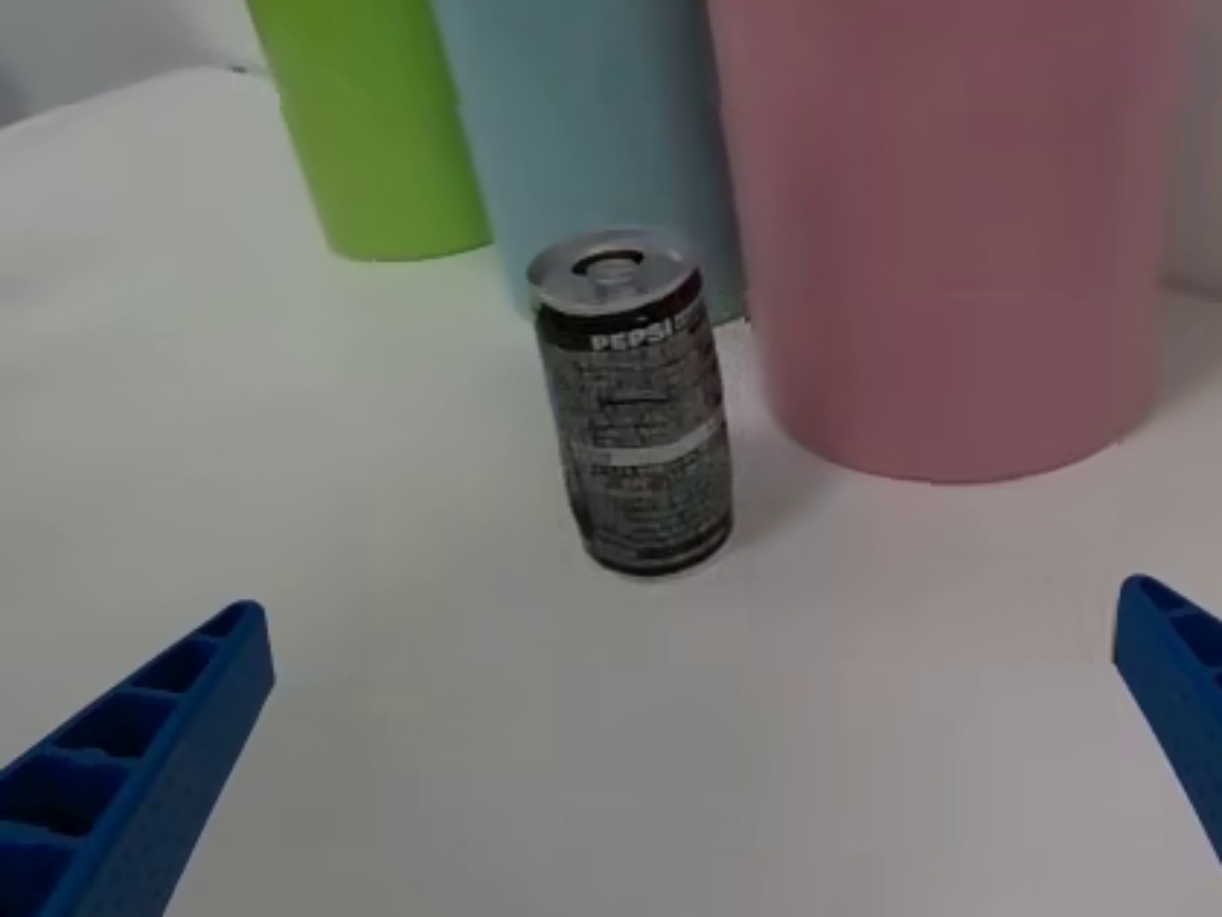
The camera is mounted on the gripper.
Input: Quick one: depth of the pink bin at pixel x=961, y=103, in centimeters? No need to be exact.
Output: 33 centimeters or so.
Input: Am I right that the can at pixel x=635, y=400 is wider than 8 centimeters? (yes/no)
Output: No.
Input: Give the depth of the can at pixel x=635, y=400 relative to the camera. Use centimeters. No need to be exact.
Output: Looks like 34 centimeters.
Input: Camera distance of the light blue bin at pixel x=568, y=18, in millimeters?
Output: It's about 436 millimeters away.
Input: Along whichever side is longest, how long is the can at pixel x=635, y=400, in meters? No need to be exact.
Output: 0.11 meters or so.
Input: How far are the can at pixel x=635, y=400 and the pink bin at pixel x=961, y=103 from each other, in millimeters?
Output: Just about 128 millimeters.
